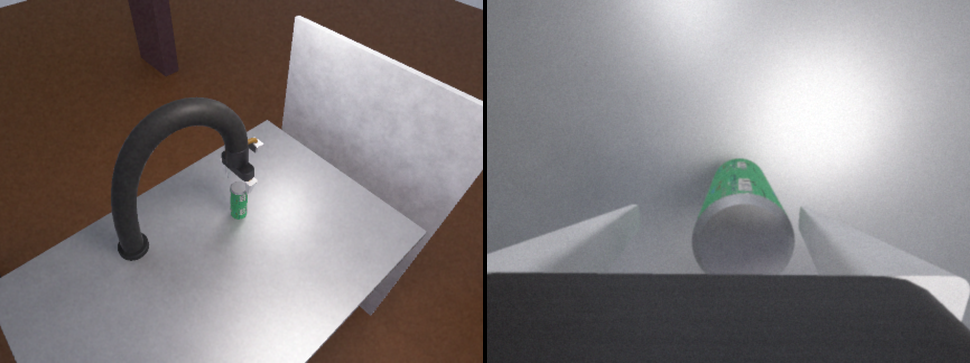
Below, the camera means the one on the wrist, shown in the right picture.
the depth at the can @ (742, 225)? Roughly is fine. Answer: 12 cm
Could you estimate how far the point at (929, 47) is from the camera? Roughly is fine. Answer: 22 cm
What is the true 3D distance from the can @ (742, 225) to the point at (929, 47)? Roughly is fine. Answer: 25 cm
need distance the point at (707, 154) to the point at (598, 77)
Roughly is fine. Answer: 12 cm
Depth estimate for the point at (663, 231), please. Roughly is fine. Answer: 27 cm
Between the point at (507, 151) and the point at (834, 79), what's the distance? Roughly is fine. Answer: 32 cm
